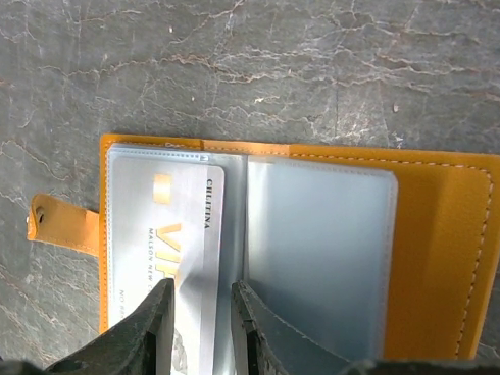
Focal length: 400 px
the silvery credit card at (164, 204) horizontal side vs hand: left
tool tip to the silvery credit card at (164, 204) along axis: 0.029 m
